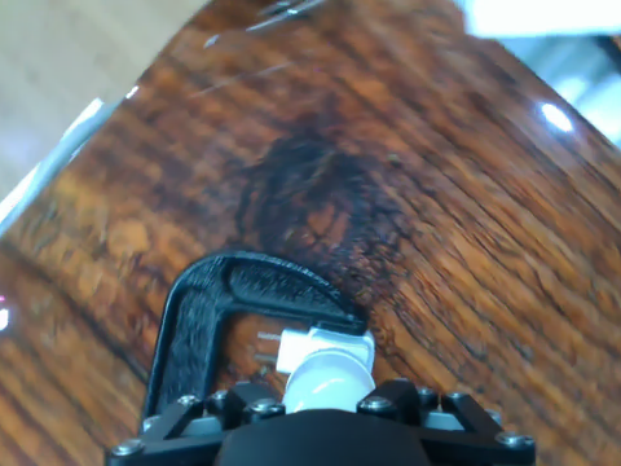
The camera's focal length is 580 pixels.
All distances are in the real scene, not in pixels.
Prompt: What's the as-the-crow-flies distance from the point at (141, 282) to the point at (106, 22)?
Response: Approximately 41 in

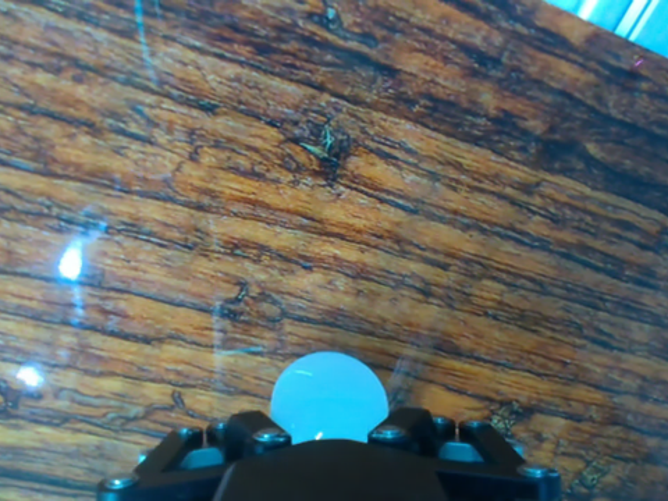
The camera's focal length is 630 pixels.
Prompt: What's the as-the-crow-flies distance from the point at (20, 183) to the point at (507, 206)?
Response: Approximately 7 in

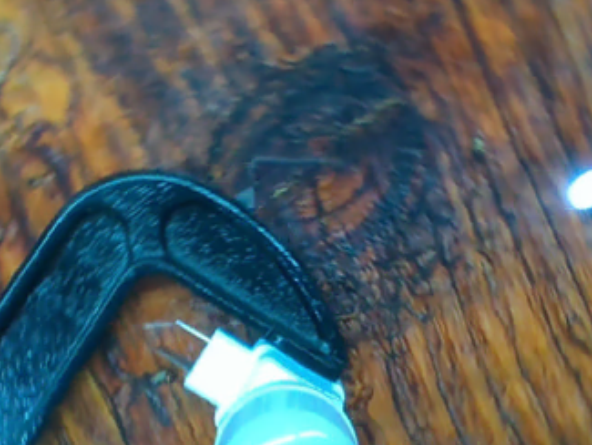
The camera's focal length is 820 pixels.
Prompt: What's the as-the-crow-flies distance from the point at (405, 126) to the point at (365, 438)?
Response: Approximately 6 in

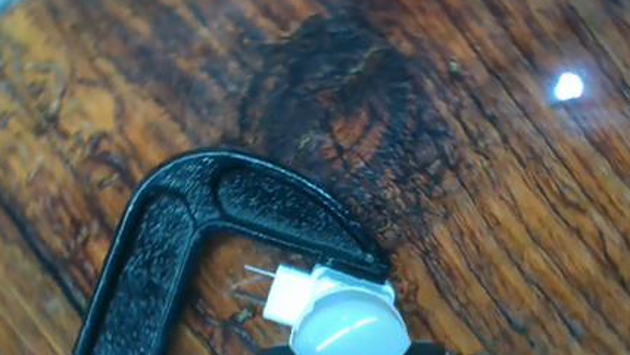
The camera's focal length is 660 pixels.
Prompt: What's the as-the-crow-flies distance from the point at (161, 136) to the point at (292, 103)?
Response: Approximately 3 in

